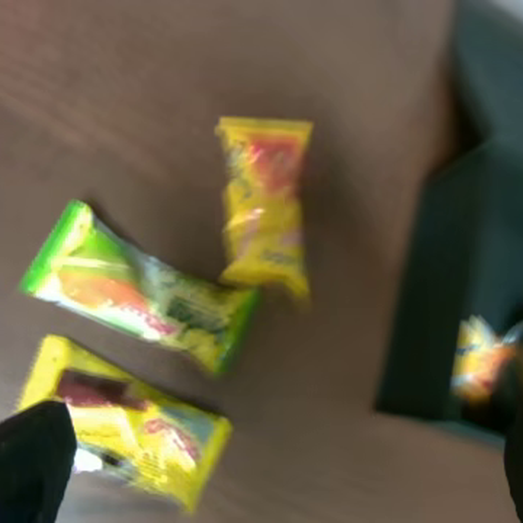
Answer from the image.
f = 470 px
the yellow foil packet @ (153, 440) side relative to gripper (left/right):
Left.
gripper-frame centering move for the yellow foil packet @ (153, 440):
70 mm left; 122 mm down.
